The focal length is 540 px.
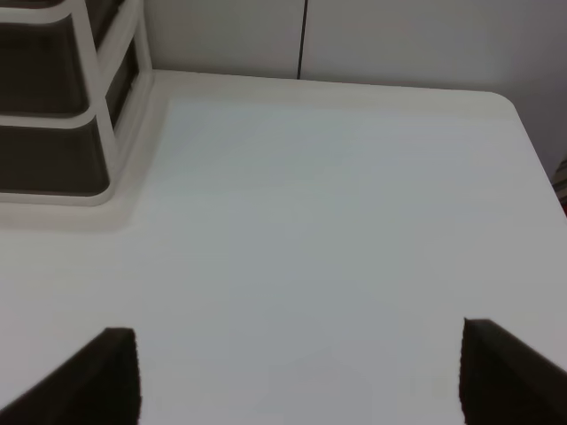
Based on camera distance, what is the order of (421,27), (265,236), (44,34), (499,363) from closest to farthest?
(499,363) < (44,34) < (265,236) < (421,27)

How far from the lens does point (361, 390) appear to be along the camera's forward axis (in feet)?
1.232

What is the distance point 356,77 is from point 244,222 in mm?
272

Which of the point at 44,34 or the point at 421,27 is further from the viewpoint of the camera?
the point at 421,27

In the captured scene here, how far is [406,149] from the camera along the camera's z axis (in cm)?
56.6

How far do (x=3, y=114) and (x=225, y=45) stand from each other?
0.284m

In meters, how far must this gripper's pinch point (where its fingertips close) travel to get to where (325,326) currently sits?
0.296

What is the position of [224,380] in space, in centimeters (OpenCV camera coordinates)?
(-4.2, 11.5, 37.4)

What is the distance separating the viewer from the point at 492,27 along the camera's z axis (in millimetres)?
607

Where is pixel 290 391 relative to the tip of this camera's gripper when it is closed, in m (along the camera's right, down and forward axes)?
(0.001, 0.092, 0.251)

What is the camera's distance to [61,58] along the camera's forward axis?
0.379m

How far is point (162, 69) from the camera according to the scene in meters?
0.639

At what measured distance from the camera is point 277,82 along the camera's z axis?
628 mm

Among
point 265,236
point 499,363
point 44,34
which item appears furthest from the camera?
point 265,236

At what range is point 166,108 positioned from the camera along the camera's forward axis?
1.894 feet

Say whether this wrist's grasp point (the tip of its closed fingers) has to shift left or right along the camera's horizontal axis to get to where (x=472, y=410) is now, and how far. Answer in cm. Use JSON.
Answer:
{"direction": "right", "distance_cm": 4.0}

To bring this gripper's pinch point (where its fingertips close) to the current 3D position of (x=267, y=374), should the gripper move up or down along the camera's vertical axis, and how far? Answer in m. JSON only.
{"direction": "down", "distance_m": 0.083}

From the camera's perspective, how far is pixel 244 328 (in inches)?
15.90

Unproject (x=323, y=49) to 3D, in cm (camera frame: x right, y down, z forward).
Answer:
(4.4, -18.9, 62.3)

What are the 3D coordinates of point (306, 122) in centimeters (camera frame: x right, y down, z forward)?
(2.3, -9.8, 58.3)

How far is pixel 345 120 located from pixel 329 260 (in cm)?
19.7

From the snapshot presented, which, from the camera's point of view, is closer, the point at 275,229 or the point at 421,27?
the point at 275,229

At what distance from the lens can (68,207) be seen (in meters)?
0.473

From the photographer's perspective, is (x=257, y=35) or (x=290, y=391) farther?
(x=257, y=35)

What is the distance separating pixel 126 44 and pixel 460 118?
0.364 m

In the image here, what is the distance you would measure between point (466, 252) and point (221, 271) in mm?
213

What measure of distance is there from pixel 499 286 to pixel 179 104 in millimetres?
366
